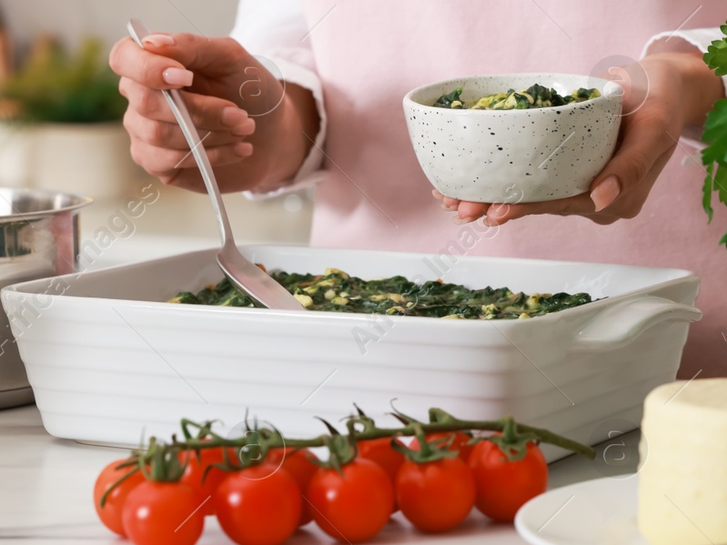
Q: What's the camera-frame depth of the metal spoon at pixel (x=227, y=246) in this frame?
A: It's 46.0 inches away.
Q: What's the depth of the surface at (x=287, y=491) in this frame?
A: It's 35.7 inches away.
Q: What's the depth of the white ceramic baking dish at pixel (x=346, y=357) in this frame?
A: It's 39.6 inches away.
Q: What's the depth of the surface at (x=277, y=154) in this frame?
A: It's 51.7 inches away.
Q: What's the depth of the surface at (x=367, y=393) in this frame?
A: It's 39.9 inches away.
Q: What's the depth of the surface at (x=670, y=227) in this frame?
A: It's 51.5 inches away.
